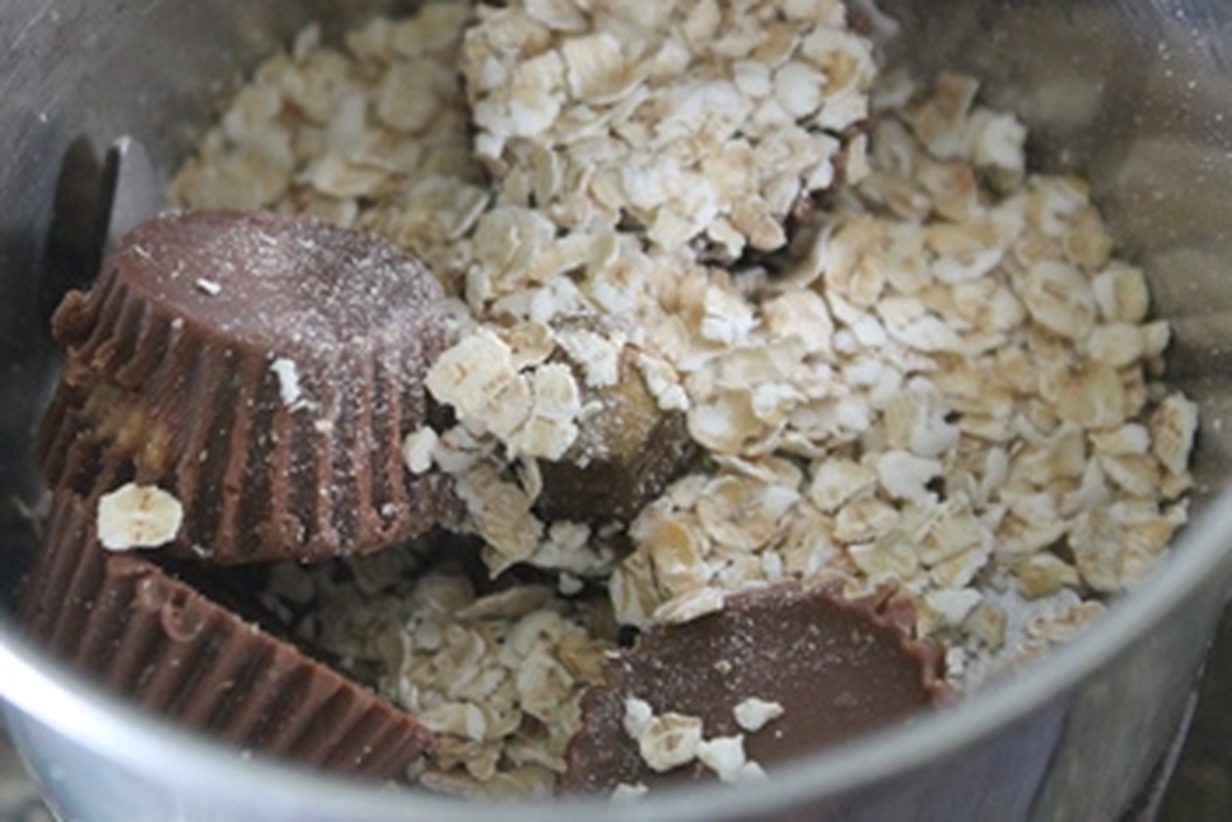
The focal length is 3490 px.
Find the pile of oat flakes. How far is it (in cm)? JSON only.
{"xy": [726, 306], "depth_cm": 36.8}
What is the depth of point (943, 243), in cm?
38.6
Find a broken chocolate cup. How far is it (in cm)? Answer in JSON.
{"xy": [253, 383], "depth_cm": 33.9}
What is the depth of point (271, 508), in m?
0.341
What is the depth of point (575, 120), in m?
0.382
